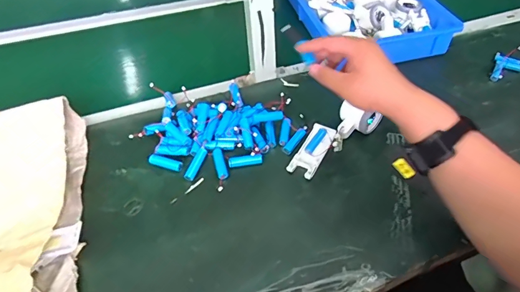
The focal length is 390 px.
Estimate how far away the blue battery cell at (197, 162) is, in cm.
58.9
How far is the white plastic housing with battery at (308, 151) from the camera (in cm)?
61.1
